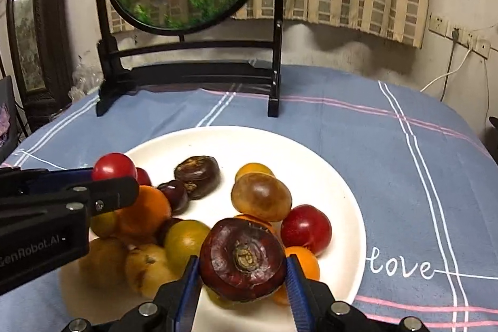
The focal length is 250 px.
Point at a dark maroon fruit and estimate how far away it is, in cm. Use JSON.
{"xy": [242, 264], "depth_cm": 10.8}
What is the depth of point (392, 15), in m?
0.580
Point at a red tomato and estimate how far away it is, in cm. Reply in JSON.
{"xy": [112, 166], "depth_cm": 14.0}
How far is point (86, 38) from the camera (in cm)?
101.8
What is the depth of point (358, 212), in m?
0.185
